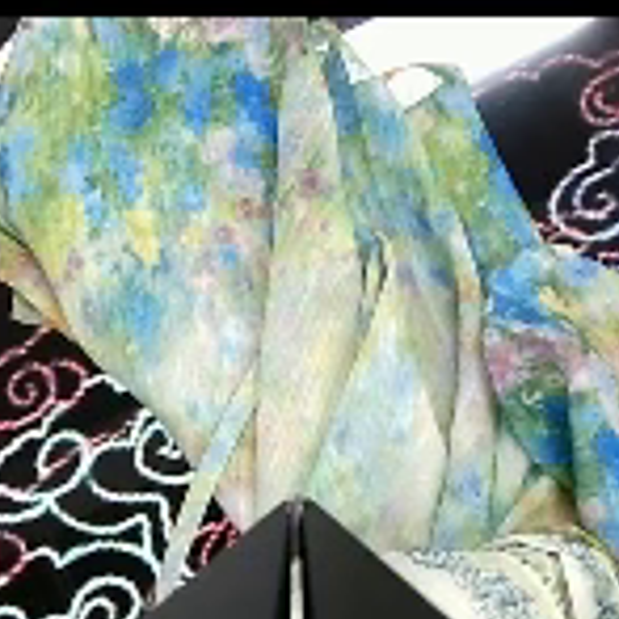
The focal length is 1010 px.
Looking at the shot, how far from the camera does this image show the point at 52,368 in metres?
0.401

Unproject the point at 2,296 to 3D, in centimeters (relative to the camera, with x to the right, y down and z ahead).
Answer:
(-12.4, -0.5, 40.7)

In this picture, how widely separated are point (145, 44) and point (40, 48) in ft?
0.135

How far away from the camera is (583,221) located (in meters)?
0.409

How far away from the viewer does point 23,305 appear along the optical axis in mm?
405

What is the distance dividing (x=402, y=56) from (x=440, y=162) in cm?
4.9

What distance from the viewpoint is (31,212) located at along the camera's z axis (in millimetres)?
393

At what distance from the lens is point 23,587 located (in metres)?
0.386

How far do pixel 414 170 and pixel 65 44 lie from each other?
144mm

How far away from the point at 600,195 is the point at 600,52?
5.9cm

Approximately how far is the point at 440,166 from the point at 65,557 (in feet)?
0.699

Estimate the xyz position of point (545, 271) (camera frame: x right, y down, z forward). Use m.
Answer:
(0.090, -0.014, 0.392)

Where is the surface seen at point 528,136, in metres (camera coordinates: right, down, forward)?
(0.087, -0.069, 0.415)

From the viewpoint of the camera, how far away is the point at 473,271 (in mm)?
389

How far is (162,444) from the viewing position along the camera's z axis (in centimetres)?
39.5

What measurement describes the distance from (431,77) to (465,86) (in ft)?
0.045

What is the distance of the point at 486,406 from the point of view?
382 mm

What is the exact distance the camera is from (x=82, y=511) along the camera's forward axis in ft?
1.284
